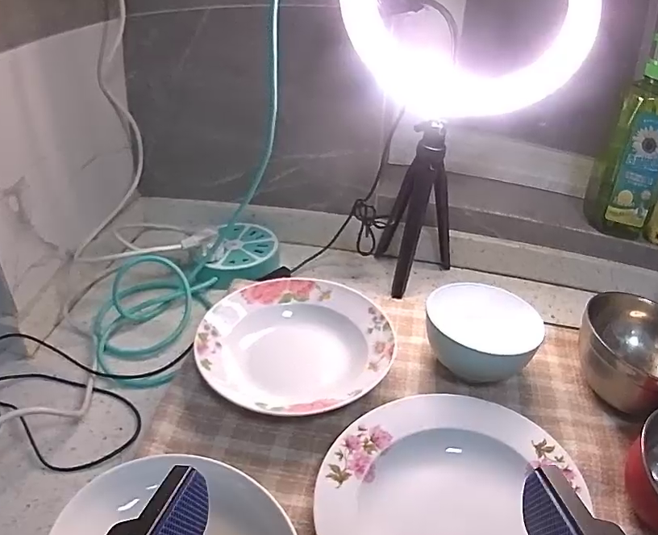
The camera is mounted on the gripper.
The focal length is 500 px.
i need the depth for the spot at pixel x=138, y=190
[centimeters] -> 70.7 centimeters or so.
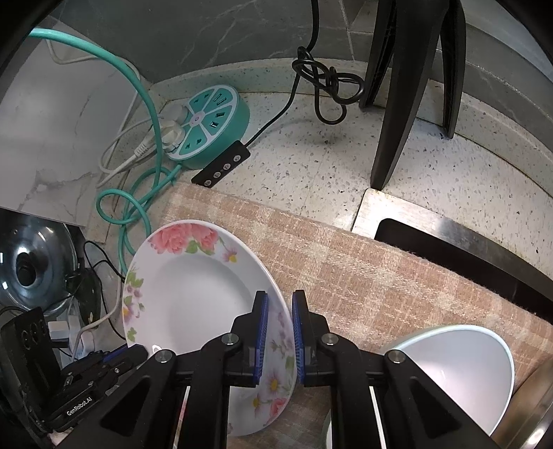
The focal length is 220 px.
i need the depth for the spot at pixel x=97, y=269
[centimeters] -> 31.4 centimeters or so.
